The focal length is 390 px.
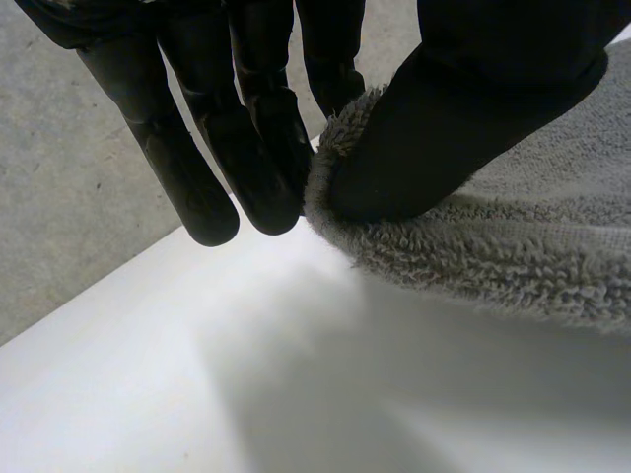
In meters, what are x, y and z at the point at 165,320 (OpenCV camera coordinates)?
(-0.130, 0.069, 0.330)

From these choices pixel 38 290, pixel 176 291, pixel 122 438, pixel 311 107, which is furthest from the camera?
pixel 311 107

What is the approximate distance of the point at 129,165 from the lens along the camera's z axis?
0.49 metres

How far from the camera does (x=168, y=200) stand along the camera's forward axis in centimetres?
52.5

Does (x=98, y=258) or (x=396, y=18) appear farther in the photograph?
(x=396, y=18)

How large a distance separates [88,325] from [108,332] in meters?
0.05

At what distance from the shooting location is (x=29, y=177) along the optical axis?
44.4 centimetres

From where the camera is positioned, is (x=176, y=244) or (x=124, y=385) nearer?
(x=124, y=385)

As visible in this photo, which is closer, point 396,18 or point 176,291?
point 176,291

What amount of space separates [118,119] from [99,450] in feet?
1.27

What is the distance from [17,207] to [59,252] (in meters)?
0.07

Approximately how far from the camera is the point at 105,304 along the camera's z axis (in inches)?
16.61

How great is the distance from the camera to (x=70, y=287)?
488 mm

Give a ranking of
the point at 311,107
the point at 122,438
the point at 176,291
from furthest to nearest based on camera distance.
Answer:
the point at 311,107 → the point at 176,291 → the point at 122,438

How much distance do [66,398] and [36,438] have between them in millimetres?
32

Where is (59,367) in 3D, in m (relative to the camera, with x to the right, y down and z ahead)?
(-0.232, 0.115, 0.347)

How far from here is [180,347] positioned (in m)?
0.29

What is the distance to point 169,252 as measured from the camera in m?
0.47

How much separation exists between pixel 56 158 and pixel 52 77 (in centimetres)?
9.0

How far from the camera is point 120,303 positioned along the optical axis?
0.41 meters

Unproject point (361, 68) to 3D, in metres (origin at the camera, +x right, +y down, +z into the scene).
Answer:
(0.073, -0.279, 0.627)

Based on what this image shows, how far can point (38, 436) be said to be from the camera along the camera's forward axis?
27.0cm

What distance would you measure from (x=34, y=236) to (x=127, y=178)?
0.13m
